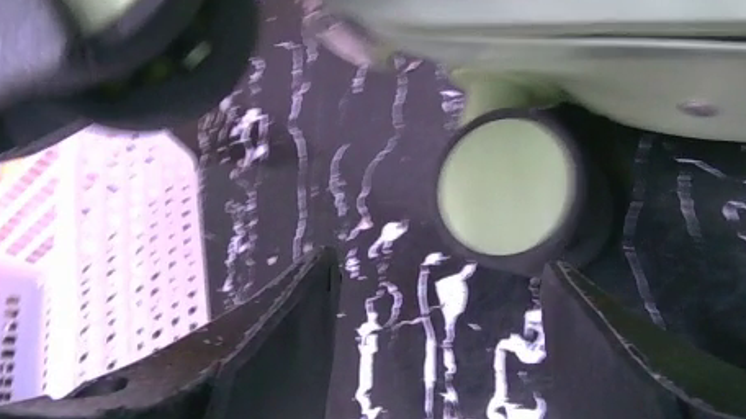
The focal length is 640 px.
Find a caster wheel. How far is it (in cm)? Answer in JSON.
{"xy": [522, 198], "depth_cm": 20.8}
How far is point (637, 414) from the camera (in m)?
0.075
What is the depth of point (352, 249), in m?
0.315
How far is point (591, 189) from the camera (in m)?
0.206
